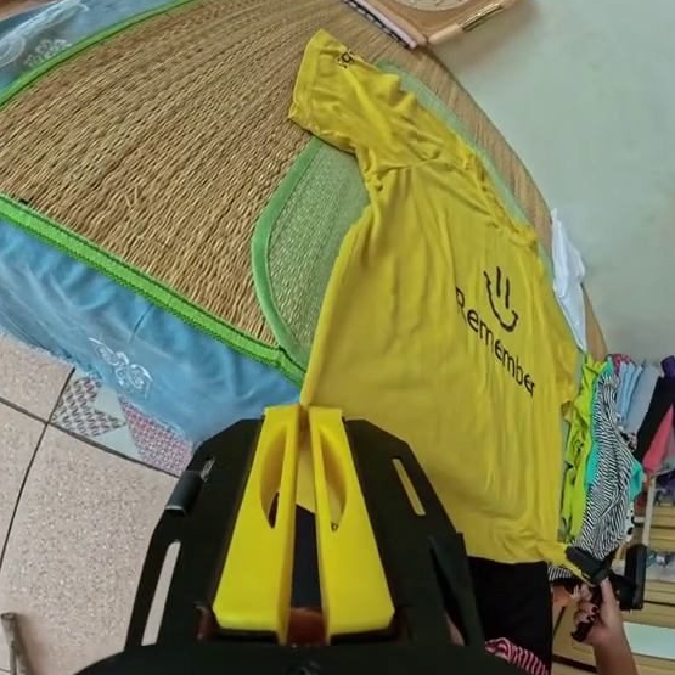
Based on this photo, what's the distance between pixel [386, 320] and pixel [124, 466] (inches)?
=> 21.7 in
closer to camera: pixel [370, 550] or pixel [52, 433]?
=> Pixel [370, 550]
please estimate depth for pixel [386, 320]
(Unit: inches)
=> 12.5 in
